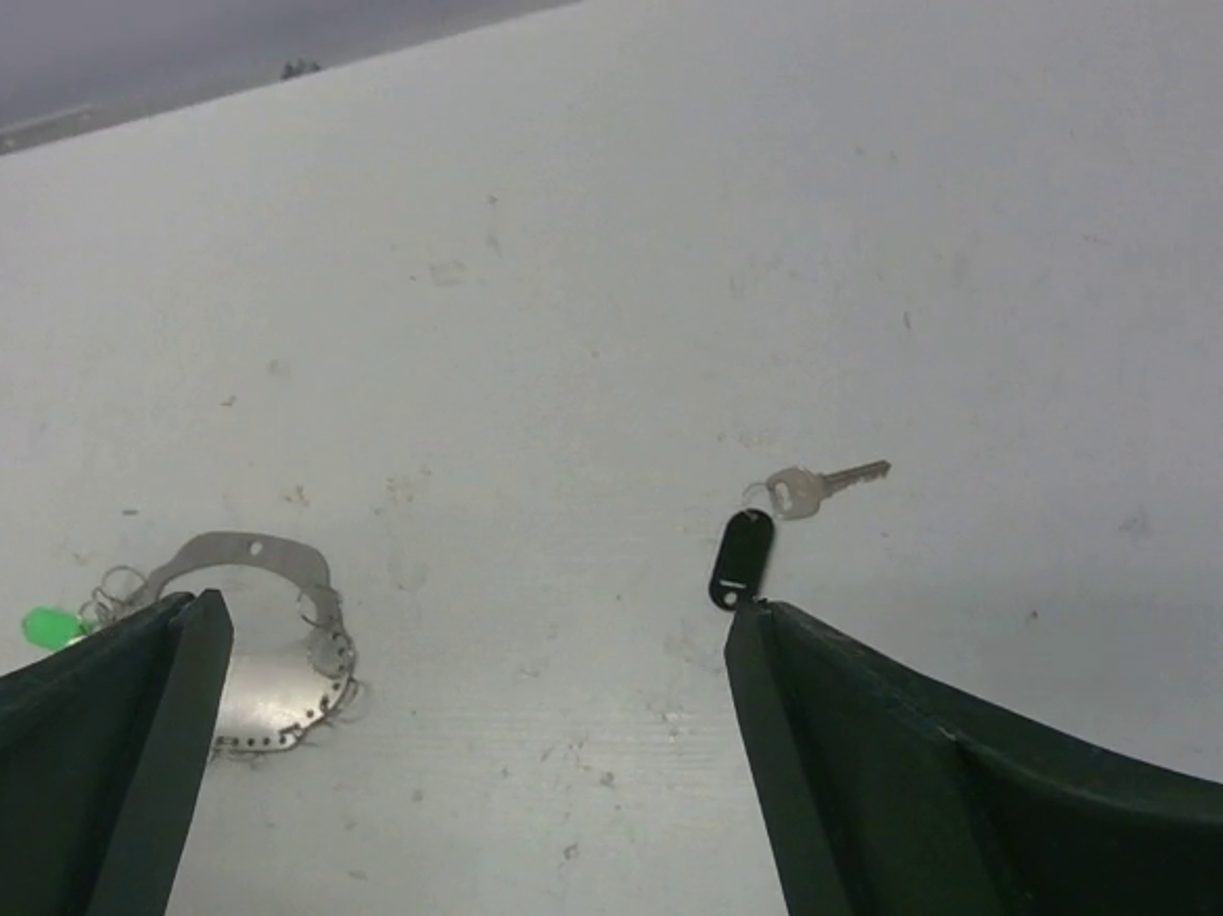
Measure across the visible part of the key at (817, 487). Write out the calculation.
Real span ≈ 5.2 cm
Edges: (771, 499), (889, 470)
Span in the image = √((889 − 771)² + (499 − 470)²) = 122 px
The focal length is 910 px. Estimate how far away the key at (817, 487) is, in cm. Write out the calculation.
Distance from the camera = focal length × real span / span in the image = 910 × 5.2 / 122 = 38.8 cm
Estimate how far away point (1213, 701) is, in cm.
32.2
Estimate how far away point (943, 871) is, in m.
0.080
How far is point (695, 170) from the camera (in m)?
0.509
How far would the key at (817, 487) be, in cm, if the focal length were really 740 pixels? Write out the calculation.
Distance from the camera = focal length × real span / span in the image = 740 × 5.2 / 122 = 31.5 cm
